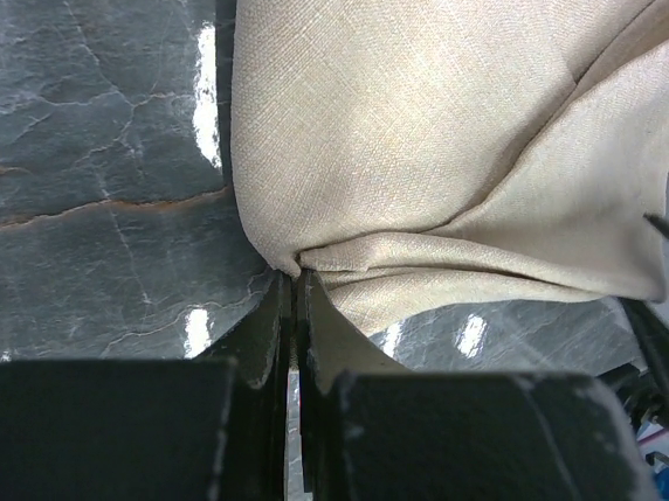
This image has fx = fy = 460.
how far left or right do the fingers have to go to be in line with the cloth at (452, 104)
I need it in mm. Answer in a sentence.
My estimate is 51 mm right.

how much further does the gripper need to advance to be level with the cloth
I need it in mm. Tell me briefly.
45 mm along the approach axis.

